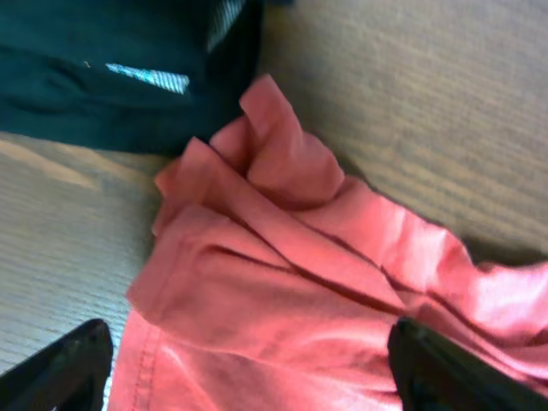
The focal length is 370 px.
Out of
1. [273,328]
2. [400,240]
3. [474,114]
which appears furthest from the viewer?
[474,114]

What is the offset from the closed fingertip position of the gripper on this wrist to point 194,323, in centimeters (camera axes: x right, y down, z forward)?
(-2.7, 1.6, 6.0)

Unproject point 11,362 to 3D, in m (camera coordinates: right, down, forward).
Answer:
(-0.125, 0.075, 0.167)

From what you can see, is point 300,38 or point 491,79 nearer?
point 300,38

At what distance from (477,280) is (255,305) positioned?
128 mm

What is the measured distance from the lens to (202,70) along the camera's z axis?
163mm

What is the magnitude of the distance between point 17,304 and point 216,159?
0.391ft

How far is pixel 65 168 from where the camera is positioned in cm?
18.2

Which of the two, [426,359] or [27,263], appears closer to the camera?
[426,359]

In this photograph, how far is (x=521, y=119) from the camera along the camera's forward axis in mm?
249

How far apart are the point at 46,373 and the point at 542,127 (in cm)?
29.9

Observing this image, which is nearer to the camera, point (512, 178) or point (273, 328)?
point (273, 328)

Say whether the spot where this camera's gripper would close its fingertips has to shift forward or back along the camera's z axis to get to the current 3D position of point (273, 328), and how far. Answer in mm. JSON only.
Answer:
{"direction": "forward", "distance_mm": 67}

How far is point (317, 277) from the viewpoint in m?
0.178

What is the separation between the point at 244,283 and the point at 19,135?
0.136 metres

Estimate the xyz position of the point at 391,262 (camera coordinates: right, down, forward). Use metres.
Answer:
(0.063, 0.030, 0.204)

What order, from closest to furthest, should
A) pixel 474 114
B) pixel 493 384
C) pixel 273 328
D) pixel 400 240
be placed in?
1. pixel 493 384
2. pixel 273 328
3. pixel 400 240
4. pixel 474 114

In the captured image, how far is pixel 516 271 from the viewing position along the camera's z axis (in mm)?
214

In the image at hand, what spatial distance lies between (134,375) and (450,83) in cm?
24.6

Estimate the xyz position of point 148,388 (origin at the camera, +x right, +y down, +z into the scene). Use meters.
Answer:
(-0.059, 0.086, 0.169)

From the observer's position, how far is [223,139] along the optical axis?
0.585ft

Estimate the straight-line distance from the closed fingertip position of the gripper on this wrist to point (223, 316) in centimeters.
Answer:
6.7

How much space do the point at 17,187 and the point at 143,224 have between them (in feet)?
0.210

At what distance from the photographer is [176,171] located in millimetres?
179

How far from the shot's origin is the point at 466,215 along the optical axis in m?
0.232

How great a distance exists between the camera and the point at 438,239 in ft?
0.702

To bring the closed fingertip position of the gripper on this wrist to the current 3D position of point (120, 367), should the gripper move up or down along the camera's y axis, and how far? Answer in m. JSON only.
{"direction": "down", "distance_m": 0.042}
